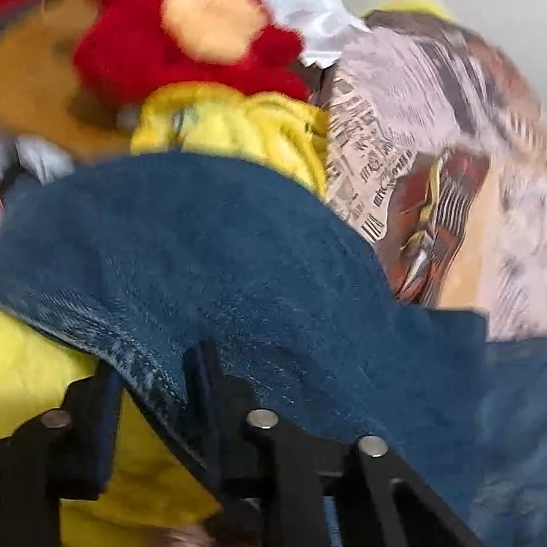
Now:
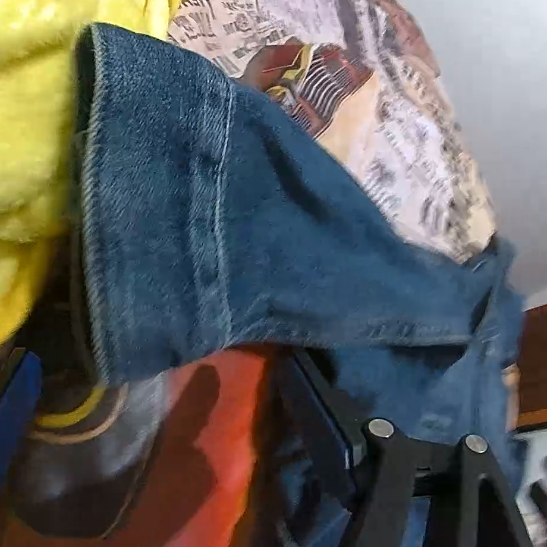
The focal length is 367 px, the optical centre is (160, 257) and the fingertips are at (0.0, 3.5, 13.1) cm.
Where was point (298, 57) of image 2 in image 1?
[428, 188]
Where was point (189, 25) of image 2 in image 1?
[339, 209]
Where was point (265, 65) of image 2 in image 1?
[402, 205]
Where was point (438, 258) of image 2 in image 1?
out of view
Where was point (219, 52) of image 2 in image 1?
[364, 212]
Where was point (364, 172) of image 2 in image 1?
[496, 276]
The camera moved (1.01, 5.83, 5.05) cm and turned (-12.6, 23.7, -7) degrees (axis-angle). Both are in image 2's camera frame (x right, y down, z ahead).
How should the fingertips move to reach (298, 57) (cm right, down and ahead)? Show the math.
In image 1: (428, 188)
Lens distortion: too large to triangulate
Depth by eye ≈ 23.1 cm
Right of the camera ≈ 10.4 cm
Down from the camera ≈ -15.0 cm
Offset = (right, down, depth) - fingertips = (10.4, -15.0, 23.1) - (0.0, 3.5, 13.1) = (10.4, -18.5, 10.0) cm
Between the fingers? no
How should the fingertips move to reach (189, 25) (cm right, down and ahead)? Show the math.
In image 1: (339, 209)
Lens distortion: too large to triangulate
Depth by eye ≈ 17.2 cm
Right of the camera ≈ 1.6 cm
Down from the camera ≈ -12.7 cm
Offset = (right, down, depth) - fingertips = (1.6, -12.7, 17.2) - (0.0, 3.5, 13.1) = (1.6, -16.2, 4.1) cm
Between the fingers? no
